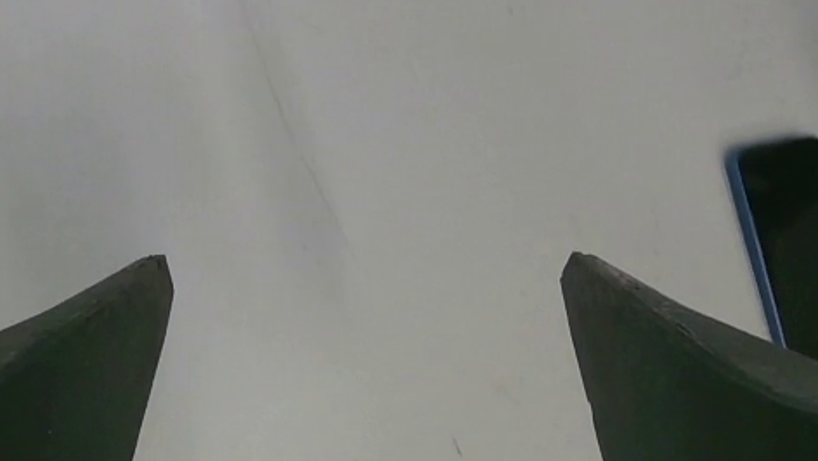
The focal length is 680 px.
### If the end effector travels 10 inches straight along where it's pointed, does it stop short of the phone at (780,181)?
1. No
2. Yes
1

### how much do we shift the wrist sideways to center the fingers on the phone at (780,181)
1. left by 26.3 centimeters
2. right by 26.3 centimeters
2

